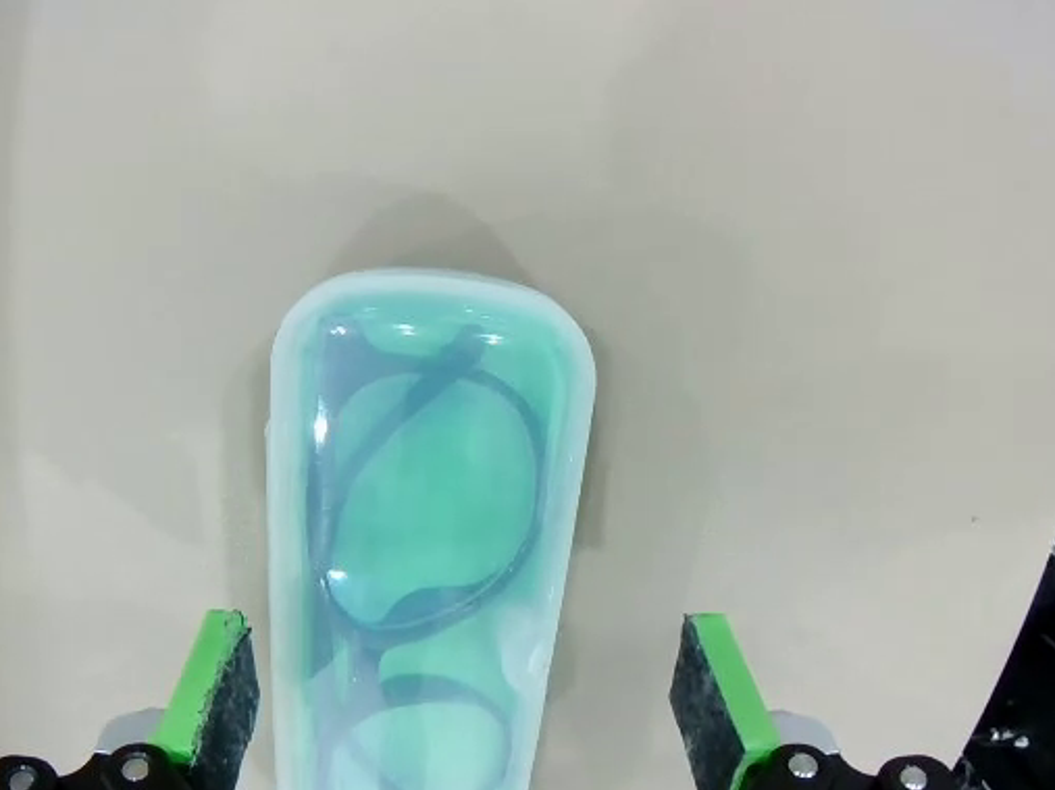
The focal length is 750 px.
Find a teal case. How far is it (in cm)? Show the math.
Location: (429, 556)
Opposite edges: (266, 577), (563, 594)
Size in pixels = sqrt((563 - 266)**2 + (594 - 577)**2) = 297 px
Physical size ~ 6.7 cm
Depth = focal length * physical size / size in pixels = 750 * 6.7 / 297 = 16.9 cm
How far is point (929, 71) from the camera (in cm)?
14.2
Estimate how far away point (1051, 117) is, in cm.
14.5
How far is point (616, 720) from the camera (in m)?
0.195
